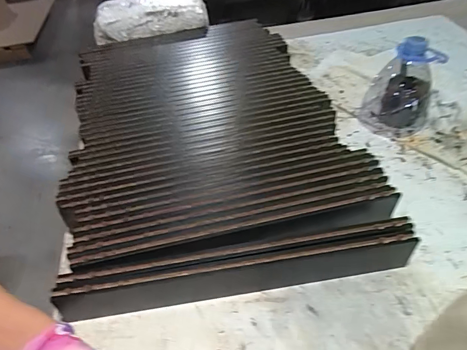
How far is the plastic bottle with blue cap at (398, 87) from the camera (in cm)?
55.0
